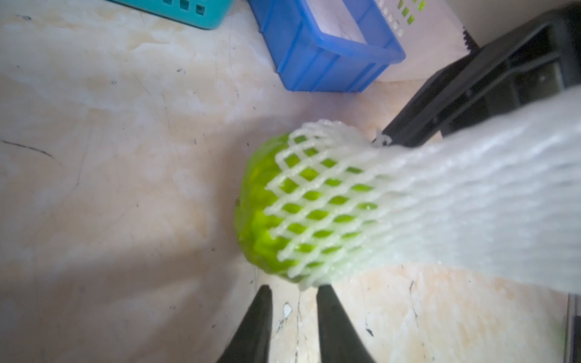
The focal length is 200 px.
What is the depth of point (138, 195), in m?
0.111
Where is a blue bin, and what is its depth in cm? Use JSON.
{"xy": [321, 62], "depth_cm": 17.5}
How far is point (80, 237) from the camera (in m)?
0.095
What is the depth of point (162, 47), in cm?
15.0
